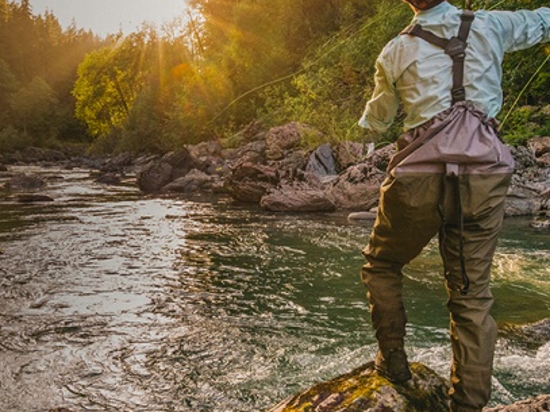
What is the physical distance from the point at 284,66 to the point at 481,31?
40.7 m

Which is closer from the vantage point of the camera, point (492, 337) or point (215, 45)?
point (492, 337)

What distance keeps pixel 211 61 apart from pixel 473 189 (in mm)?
47144

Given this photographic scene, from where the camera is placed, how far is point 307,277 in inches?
385

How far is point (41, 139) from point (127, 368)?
242ft

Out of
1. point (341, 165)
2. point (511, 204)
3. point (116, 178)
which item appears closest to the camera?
point (511, 204)

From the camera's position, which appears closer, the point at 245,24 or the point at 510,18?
the point at 510,18

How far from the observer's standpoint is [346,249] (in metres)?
12.2

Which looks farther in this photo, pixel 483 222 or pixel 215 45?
pixel 215 45

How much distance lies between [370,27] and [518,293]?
81.8 feet

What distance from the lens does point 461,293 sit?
2.83 m

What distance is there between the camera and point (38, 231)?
13.9 m

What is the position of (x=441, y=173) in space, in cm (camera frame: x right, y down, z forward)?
(85, -16, 282)

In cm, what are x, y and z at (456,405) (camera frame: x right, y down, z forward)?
(96, 107, 284)

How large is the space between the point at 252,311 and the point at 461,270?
5255 mm

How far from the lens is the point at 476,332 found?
2801 mm

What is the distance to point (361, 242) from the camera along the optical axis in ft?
41.8

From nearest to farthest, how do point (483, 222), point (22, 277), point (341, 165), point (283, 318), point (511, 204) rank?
1. point (483, 222)
2. point (283, 318)
3. point (22, 277)
4. point (511, 204)
5. point (341, 165)

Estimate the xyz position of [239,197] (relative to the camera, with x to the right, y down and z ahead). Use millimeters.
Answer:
(-1465, -281, 20999)

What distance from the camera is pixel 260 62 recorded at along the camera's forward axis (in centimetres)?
4373

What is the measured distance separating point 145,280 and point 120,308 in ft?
5.72

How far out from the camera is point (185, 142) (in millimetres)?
47084

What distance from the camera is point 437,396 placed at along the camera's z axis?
319cm
